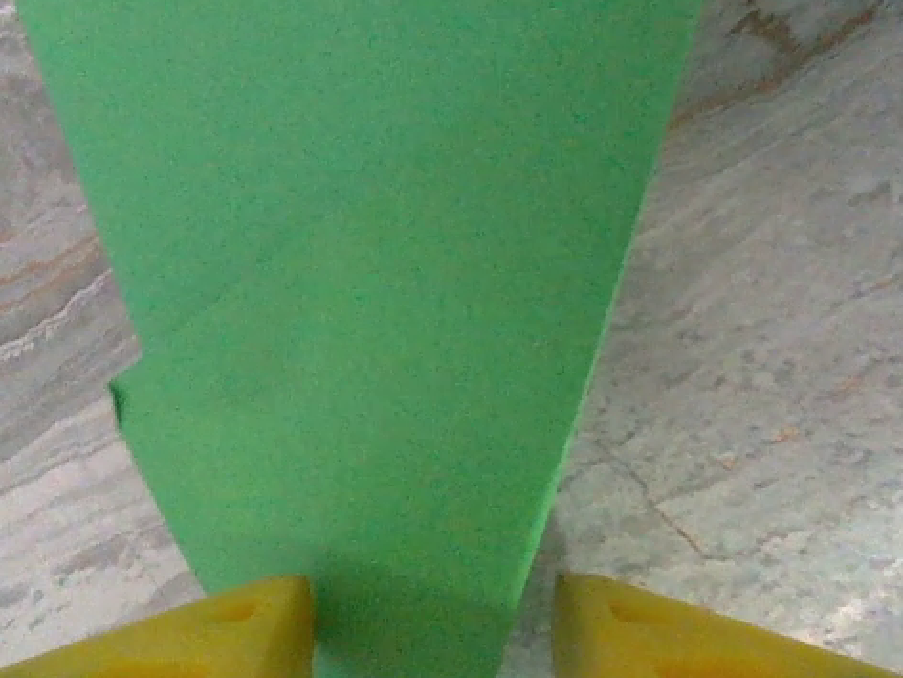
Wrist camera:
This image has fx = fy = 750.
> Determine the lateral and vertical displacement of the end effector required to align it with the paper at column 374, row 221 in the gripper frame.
Left 8 mm / up 39 mm.
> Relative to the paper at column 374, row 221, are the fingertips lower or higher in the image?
Lower.
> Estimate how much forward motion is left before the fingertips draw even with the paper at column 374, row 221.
About 38 mm.
